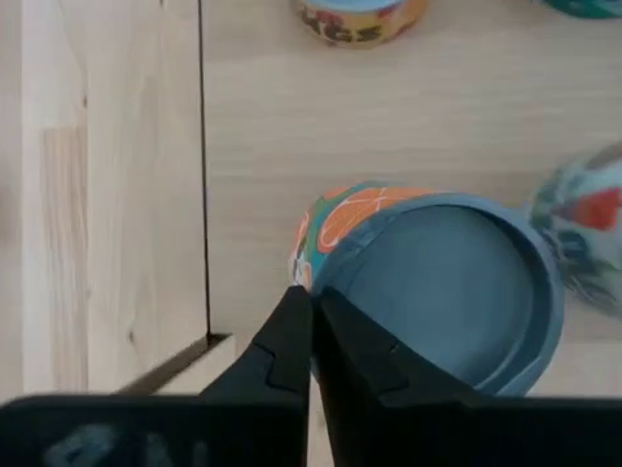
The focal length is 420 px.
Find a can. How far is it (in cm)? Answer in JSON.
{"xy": [353, 23], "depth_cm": 16.0}
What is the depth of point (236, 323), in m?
0.191
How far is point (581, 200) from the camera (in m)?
0.136
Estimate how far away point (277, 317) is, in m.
0.082
